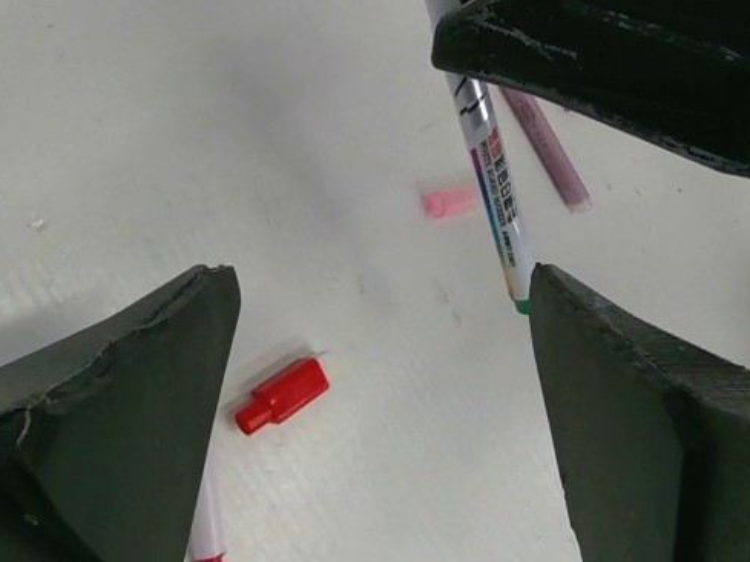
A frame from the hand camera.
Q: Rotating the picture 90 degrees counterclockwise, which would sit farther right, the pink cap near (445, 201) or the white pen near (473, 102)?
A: The pink cap.
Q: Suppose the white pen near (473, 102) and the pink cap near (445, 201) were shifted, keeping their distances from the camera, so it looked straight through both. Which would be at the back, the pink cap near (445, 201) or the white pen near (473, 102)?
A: The pink cap.
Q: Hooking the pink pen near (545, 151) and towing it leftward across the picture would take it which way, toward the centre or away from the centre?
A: Toward the centre.
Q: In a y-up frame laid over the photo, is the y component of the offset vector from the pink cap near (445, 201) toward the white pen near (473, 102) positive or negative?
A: Positive.
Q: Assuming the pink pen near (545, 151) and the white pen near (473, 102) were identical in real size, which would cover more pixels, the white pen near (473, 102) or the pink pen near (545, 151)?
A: The white pen.
